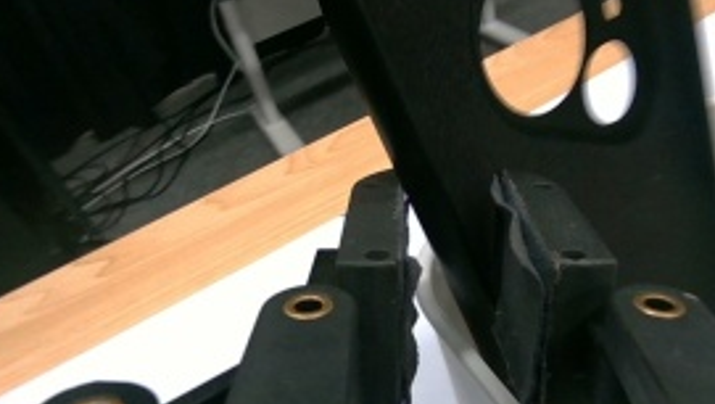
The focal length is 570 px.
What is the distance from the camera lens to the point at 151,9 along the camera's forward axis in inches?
64.94

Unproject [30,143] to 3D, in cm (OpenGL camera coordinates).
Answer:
(-65.4, 11.4, -123.2)

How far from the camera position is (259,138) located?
1.721 meters

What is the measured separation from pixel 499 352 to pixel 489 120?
0.138ft

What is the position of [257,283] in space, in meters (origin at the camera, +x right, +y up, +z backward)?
(-0.045, -0.038, -0.267)

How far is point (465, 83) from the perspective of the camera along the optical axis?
10.0 centimetres

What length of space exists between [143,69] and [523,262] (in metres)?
1.811

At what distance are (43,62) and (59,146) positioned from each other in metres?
0.346

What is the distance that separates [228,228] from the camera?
1.088 feet

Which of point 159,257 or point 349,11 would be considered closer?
point 349,11

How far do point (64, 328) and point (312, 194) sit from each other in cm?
14.5

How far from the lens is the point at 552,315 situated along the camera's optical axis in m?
0.076

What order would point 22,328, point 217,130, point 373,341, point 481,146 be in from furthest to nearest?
point 217,130
point 22,328
point 481,146
point 373,341

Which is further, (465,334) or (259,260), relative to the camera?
(259,260)

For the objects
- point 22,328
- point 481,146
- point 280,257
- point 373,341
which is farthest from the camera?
point 22,328

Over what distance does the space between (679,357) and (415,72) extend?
0.058m

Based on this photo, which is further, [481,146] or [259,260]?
[259,260]

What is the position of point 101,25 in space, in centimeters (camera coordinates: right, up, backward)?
(-65.6, 45.5, -159.1)

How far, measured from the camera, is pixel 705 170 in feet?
0.414

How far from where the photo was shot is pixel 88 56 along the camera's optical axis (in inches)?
62.92

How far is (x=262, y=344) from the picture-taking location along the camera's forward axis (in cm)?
6.7

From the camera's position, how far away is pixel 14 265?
4.209 ft

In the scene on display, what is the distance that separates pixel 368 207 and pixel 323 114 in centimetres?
165.5
